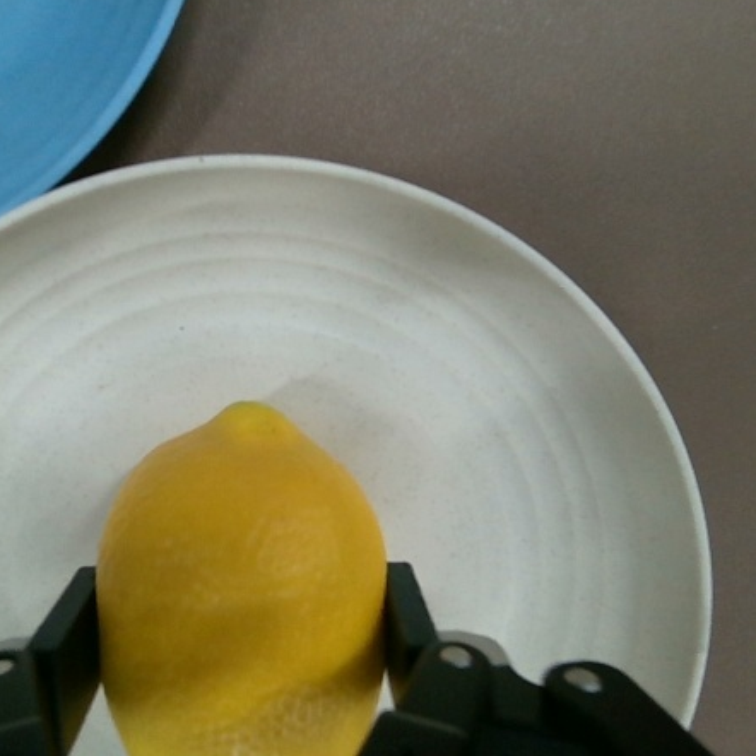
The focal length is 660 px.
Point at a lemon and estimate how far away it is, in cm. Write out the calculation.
Pixel: (243, 553)
Opposite edges: (98, 579), (383, 579)
Size in pixels = 383 − 98 = 285 px
Physical size ≈ 5.8 cm
Depth = focal length × physical size / size in pixels = 660 × 5.8 / 285 = 13.4 cm
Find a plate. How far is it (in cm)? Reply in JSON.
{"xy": [156, 295], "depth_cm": 15.6}
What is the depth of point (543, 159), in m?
0.170
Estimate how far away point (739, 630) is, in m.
0.191
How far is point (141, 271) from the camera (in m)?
0.153
